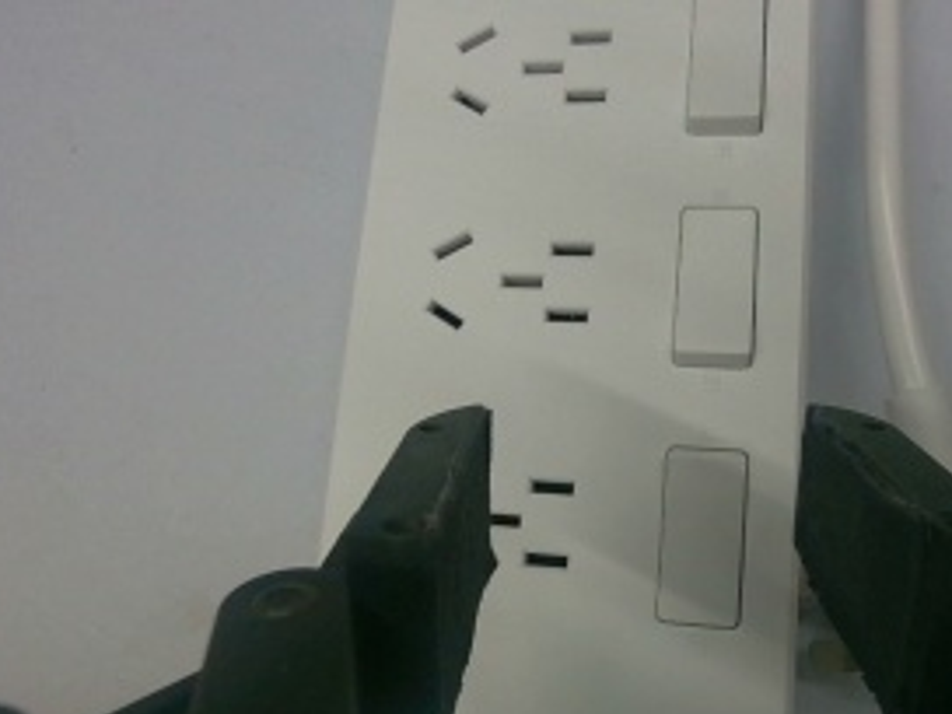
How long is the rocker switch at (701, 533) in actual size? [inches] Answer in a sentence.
My estimate is 1.1 inches.
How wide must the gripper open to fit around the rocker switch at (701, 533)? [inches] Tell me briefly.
Maybe 0.5 inches.
